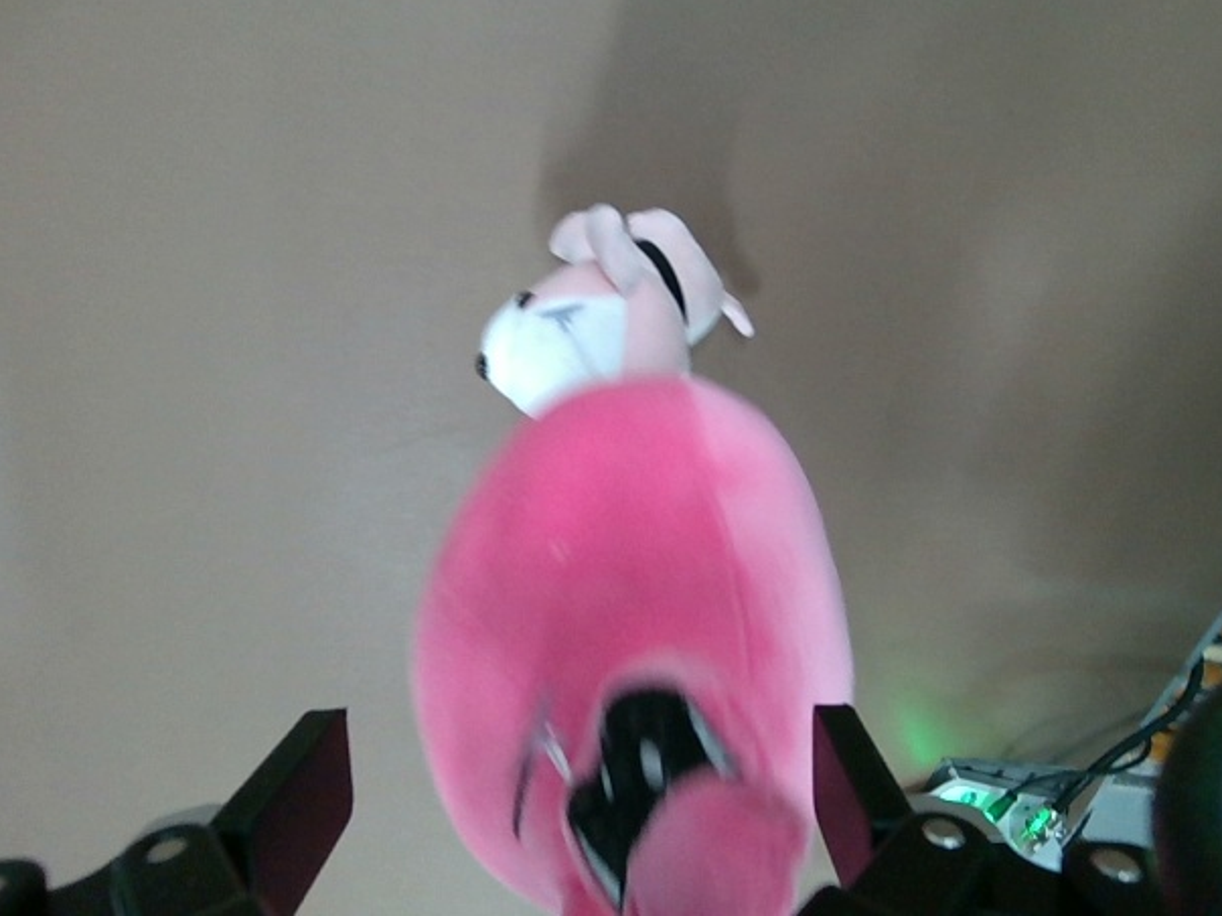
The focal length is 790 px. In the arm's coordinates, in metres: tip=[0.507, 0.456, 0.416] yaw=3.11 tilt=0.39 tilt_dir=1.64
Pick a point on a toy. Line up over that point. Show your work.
Toy: pixel (635, 296)
Going straight down, the gripper lands at: (582, 579)
Error right in the image ≈ 0.025 m
Error up in the image ≈ -0.002 m
Image right, in the arm's axes = (cos(yaw), sin(yaw)) = (cos(3.11), sin(3.11)) = (-1.000, 0.032)
Image up, in the arm's axes = (-sin(yaw), cos(yaw)) = (-0.032, -1.000)
Move = error right * image right + error up * image up = 0.025 * (-1.000, 0.032) + (-0.002) * (-0.032, -1.000) = (-0.025, 0.003) m
Goal = tip + move = (0.507, 0.456) + (-0.025, 0.003) = (0.482, 0.459) m
Distance to move = sqrt((-0.025)^2 + 0.003^2) = 0.025 m
Lined up before moving (within 0.02 m)? 0.025 >= 0.02, so no
